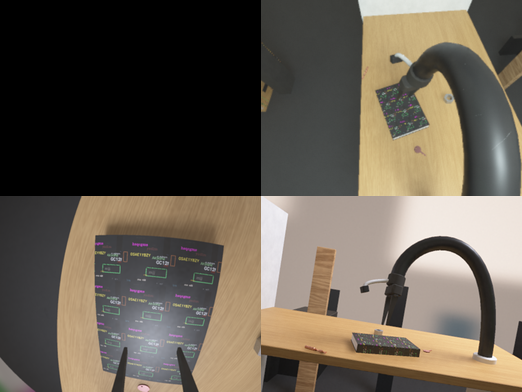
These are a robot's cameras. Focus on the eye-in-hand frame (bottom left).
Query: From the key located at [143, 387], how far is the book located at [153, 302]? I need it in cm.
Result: Looks like 21.1 centimetres.
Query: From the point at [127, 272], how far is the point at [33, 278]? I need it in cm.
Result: Looks like 178.4 centimetres.
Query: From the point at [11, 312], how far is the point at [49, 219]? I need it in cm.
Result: Looks like 180.0 centimetres.
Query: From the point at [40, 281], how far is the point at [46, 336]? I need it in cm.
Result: Looks like 79.4 centimetres.
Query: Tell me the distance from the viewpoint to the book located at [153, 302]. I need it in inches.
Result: That's 6.8 inches.
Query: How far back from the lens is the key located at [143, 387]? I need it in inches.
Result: It's roughly 10.3 inches from the lens.
